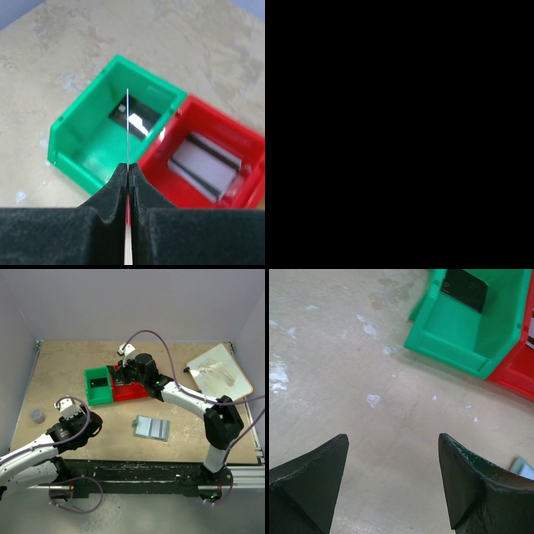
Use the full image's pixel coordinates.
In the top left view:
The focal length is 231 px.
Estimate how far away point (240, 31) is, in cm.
41.6
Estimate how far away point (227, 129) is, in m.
0.288
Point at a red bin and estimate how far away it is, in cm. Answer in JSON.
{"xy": [243, 138], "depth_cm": 27.8}
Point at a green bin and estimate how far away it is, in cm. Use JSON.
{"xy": [82, 146], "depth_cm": 36.9}
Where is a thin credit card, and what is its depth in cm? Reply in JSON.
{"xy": [140, 113], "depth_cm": 37.3}
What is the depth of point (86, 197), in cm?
34.1
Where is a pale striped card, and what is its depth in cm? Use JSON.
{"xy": [205, 167], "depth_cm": 32.8}
